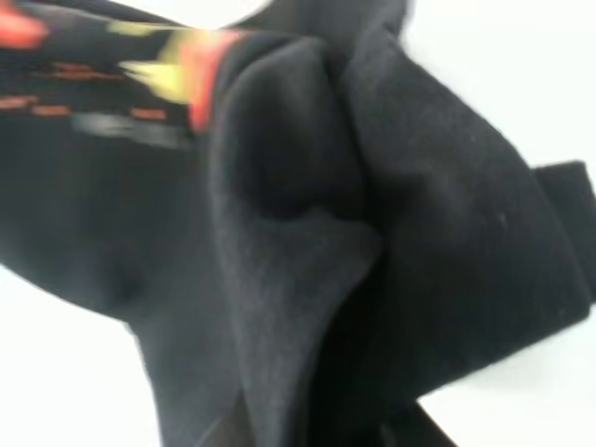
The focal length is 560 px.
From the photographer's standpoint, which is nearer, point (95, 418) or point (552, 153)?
point (552, 153)

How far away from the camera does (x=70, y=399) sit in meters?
0.327

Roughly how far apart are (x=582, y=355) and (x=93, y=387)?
0.248 metres

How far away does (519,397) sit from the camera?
22.3cm

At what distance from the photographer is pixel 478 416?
0.231 meters

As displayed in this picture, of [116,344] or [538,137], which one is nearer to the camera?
[538,137]

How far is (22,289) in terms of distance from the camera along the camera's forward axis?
0.325 meters

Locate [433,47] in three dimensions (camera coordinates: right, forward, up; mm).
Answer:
(51, 209, 67)

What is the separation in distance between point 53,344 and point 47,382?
0.086ft

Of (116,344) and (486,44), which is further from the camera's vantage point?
(116,344)

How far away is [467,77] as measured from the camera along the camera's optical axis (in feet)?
0.680

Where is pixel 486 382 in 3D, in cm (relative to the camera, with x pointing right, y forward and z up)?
(7.6, 22.7, -6.2)

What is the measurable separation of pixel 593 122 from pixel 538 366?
3.64 inches

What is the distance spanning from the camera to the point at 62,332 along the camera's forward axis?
0.319 meters

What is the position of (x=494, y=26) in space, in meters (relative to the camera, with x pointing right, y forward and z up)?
(0.070, 0.200, 0.071)

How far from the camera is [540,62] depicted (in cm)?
19.7

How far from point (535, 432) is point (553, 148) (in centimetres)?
11.1

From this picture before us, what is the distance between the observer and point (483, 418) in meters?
0.230

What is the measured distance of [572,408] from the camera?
0.214 metres

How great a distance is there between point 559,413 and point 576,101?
11.7cm
